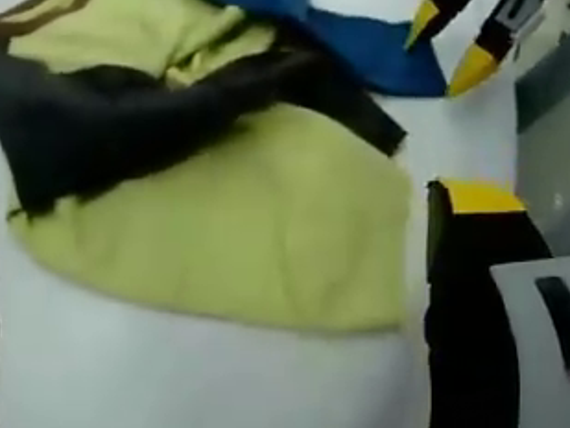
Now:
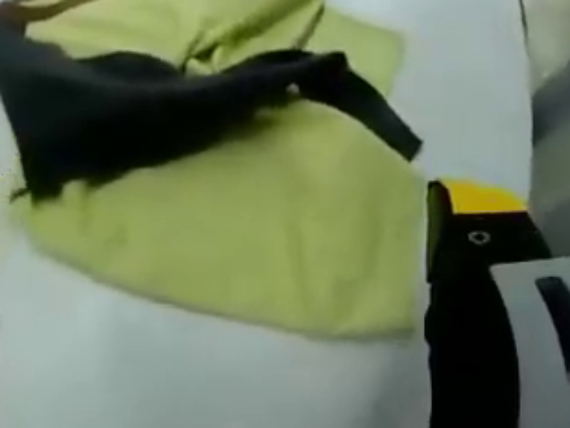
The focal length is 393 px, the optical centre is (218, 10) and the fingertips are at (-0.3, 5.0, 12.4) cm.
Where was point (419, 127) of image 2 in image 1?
[400, 123]
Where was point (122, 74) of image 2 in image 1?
[105, 88]
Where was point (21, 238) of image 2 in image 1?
[20, 256]
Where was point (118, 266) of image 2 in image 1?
[113, 277]
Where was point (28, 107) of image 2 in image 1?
[16, 125]
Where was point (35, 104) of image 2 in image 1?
[23, 121]
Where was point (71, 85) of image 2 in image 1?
[55, 101]
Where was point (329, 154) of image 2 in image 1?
[311, 156]
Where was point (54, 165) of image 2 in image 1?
[45, 181]
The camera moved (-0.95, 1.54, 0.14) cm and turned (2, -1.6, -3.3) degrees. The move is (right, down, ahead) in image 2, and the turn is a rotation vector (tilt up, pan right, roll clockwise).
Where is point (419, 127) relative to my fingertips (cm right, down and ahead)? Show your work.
Same point in image 1: (400, 123)
Lens distortion: large, but it has little effect on this depth
Without the rotation = (400, 123) rotated by (-2, 1.6, 3.3) degrees = (408, 151)
Disparity in y = 151 - 127 = 24 px
Pixels from centre = 151 - 10 = 141 px
Depth = (focal length · move down - pixels from centre · move ahead) / disparity = (393 · 1.54 - 141 · 0.14) / 24 = (605.22 - 19.74) / 24 = 585.48 / 24 = 24.4 cm
Right of the camera ≈ 14.2 cm
Down from the camera ≈ 8.3 cm
From the fingertips = (right, down, depth) - fingertips = (14.2, 8.3, 24.4) - (-0.3, 5.0, 12.4) = (14.5, 3.3, 12.0) cm
If I closed now, would that point be between the fingertips? no
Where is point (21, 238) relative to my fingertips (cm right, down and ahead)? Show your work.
Same point in image 1: (20, 256)
Lens distortion: too large to triangulate
Estimated depth ≈ 17.7 cm
Right of the camera ≈ -11.3 cm
Down from the camera ≈ 13.1 cm
From the fingertips = (right, down, depth) - fingertips = (-11.3, 13.1, 17.7) - (-0.3, 5.0, 12.4) = (-11.0, 8.1, 5.3) cm
If I closed now, would that point be between the fingertips? no
